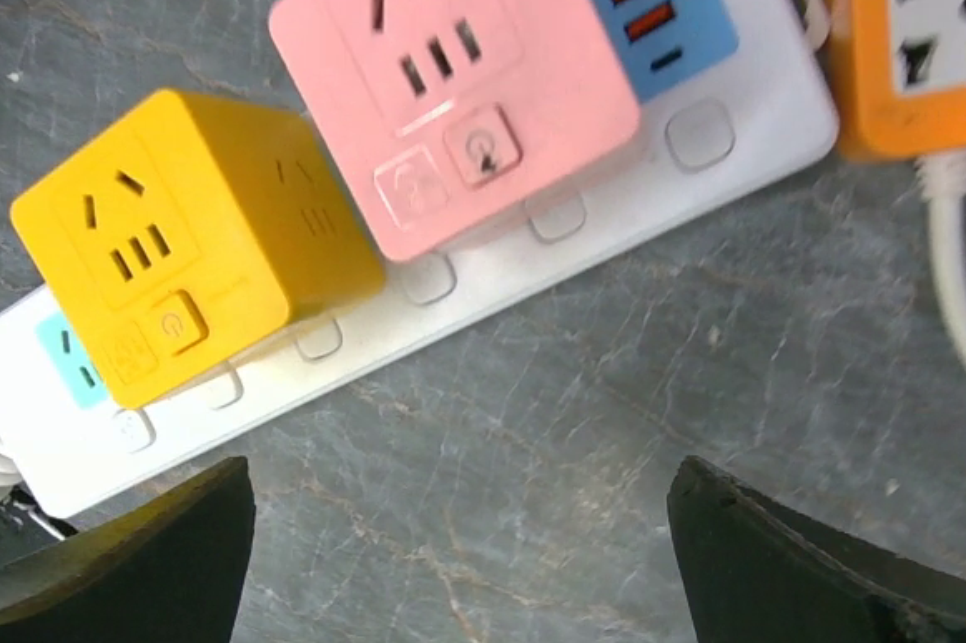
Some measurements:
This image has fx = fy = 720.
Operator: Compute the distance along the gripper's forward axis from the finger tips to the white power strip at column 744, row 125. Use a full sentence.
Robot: For the fingertips to be even with the white power strip at column 744, row 125, the arm must advance 0.085 m.
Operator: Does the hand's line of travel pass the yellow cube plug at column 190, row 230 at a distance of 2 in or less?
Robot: no
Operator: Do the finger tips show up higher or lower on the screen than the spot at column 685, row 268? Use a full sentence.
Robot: The finger tips are lower in the photo.
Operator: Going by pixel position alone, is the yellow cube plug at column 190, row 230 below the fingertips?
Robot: No.
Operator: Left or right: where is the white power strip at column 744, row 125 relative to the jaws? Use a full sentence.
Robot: Measured against the claw, the white power strip at column 744, row 125 lies right.
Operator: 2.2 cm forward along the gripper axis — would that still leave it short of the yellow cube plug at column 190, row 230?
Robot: yes
